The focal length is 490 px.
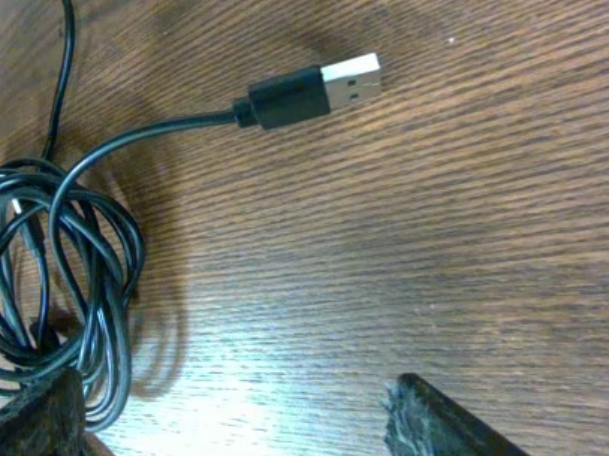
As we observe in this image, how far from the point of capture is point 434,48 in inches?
4.48

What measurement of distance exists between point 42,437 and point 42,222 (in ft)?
0.51

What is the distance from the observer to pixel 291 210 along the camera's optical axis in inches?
5.46

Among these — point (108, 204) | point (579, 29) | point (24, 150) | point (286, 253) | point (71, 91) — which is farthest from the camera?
point (24, 150)

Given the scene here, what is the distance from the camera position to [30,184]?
0.17 metres

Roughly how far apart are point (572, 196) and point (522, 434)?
5.3 cm

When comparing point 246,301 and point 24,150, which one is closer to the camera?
point 246,301

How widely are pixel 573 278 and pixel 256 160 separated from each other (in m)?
0.08

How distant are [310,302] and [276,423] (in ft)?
0.14

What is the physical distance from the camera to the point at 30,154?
0.688ft

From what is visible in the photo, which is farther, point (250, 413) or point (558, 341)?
point (250, 413)

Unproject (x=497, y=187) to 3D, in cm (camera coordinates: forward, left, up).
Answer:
(11.1, -4.1, 0.9)

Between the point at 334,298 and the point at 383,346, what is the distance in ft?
0.06

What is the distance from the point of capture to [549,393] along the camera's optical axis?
0.361 ft

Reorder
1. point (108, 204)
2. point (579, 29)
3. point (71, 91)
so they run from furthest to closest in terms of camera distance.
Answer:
point (71, 91) → point (108, 204) → point (579, 29)

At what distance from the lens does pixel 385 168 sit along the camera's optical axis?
0.404 ft

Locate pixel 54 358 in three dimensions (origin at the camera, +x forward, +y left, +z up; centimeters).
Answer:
(18.4, 10.0, -5.2)

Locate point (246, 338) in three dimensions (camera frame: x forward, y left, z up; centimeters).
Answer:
(15.3, 1.9, -3.5)

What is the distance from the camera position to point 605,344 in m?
0.10

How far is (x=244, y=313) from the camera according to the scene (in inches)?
5.99

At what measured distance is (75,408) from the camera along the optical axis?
0.283ft

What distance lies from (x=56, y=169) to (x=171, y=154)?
5.4 cm

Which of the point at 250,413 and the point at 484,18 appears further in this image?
the point at 250,413
